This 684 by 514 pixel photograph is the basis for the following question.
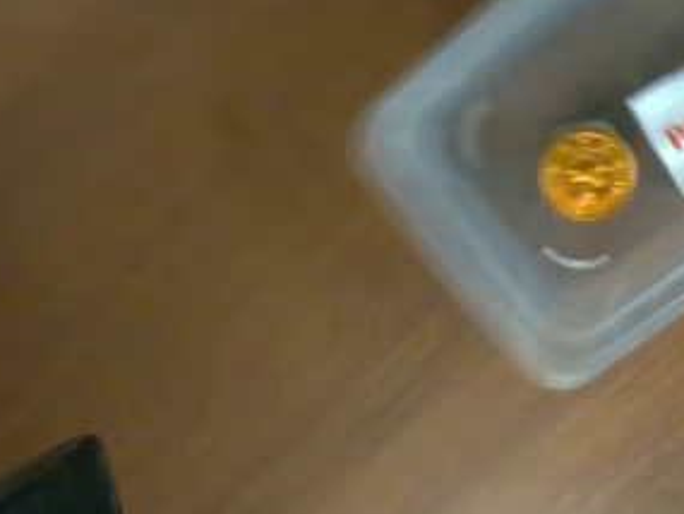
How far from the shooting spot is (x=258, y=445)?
0.46 m

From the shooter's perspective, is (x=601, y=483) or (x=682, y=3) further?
(x=601, y=483)

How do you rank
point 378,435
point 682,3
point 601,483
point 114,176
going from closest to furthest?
point 682,3, point 601,483, point 378,435, point 114,176

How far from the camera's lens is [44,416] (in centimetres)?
50.4

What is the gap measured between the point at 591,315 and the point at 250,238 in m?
0.19

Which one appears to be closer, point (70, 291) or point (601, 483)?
point (601, 483)

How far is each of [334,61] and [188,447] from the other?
0.23m

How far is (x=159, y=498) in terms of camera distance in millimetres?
485

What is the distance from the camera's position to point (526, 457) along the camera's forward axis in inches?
16.01

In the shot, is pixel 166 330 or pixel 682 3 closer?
pixel 682 3

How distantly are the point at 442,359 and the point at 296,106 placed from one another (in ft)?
0.50

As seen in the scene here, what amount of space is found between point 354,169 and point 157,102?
11.7 centimetres

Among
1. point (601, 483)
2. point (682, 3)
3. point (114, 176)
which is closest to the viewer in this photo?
point (682, 3)

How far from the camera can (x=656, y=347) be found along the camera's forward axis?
37.4cm

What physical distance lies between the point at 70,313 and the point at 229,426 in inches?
4.45

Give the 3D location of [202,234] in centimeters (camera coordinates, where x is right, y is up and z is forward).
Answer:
(-7.3, 1.3, 45.1)

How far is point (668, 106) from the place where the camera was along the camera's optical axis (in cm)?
32.1

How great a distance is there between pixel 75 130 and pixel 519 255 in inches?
10.13

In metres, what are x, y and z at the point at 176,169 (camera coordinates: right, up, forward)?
(-0.088, 0.049, 0.450)

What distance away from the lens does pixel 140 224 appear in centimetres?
46.3

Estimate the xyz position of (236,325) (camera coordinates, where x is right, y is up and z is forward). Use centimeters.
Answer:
(-5.5, -3.7, 45.3)

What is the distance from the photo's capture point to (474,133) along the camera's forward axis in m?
0.39

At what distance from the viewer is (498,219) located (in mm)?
389
